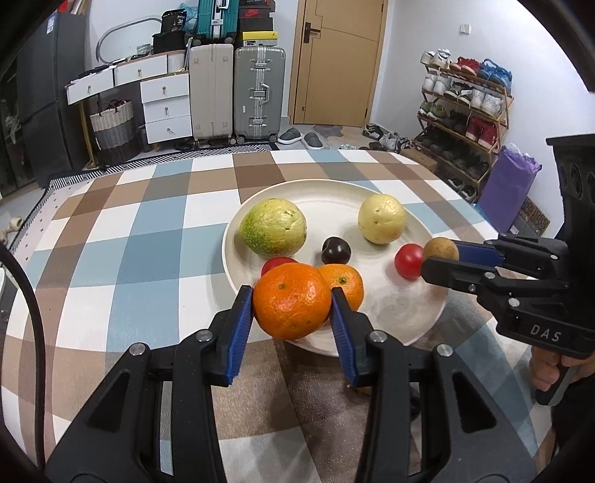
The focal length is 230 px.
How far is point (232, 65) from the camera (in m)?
1.18
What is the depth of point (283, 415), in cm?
10.5
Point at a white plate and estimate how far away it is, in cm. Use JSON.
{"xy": [401, 307], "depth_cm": 16.5}
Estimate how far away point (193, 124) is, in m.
1.37
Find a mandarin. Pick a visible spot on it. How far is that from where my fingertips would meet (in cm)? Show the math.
Where the fingertips would meet: pixel (290, 292), depth ≈ 13.1 cm
Mandarin: pixel (292, 295), depth ≈ 10.3 cm
Ahead = object depth − fingertip depth = 10.3 − 13.1 = -2.8 cm
Right of the fingertips ≈ 0.1 cm
Down from the fingertips ≈ -0.6 cm
Total distance = √(ahead² + right² + down²) = √((-2.8)² + 0.1² + (-0.6)²) = 2.9 cm
